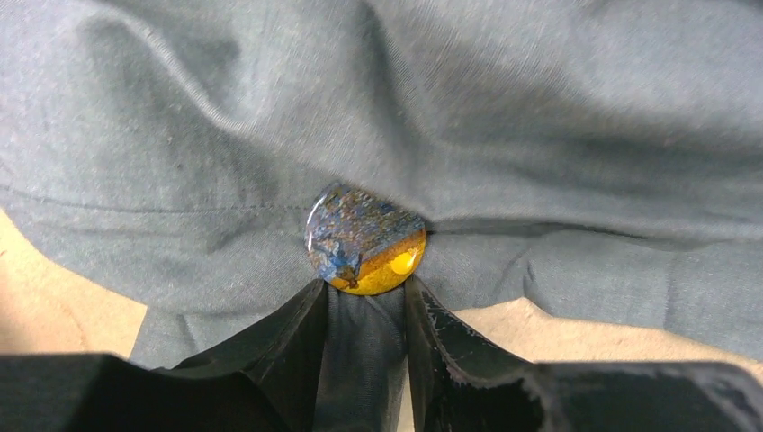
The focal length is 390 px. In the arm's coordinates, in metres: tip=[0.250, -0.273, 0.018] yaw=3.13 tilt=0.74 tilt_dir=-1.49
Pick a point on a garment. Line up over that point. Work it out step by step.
Garment: at (549, 121)
Spot straight below the gripper: (367, 285)
Offset right in the picture ≈ 0.046 m
Offset up in the picture ≈ 0.053 m
Picture right, in the arm's axes = (cos(yaw), sin(yaw)) = (cos(3.13), sin(3.13)) = (-1.000, 0.012)
Picture up, in the arm's axes = (-sin(yaw), cos(yaw)) = (-0.012, -1.000)
Move = offset right * picture right + offset up * picture up = 0.046 * (-1.000, 0.012) + 0.053 * (-0.012, -1.000) = (-0.047, -0.052) m
Goal = tip + move = (0.250, -0.273) + (-0.047, -0.052) = (0.203, -0.325) m
Distance to move = sqrt((-0.047)^2 + (-0.052)^2) = 0.070 m
Lined up before the move (within 0.02 m)? 0.070 >= 0.02, so no
